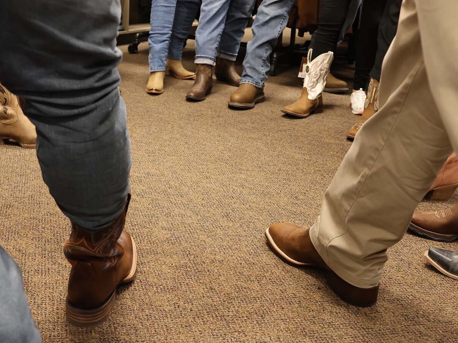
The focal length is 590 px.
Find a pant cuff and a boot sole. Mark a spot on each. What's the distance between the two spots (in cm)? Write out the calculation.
Pant cuff: pixel (338, 266), depth: about 118.6 cm
Boot sole: pixel (329, 278), depth: about 123.3 cm
Offset across the image: about 3.3 cm
Depth offset = 123.3 - 118.6 = 4.7 cm
Distance = sqrt(offset across the image^2 + depth offset^2) = sqrt(3.3^2 + 4.7^2) = 5.7 cm
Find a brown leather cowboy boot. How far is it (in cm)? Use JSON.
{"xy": [97, 269], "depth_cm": 101.7}
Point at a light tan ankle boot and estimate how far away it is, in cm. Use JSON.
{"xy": [0, 108], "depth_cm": 184.2}
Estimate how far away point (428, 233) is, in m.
1.455
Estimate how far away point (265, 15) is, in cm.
247.6
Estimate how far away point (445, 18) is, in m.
0.739
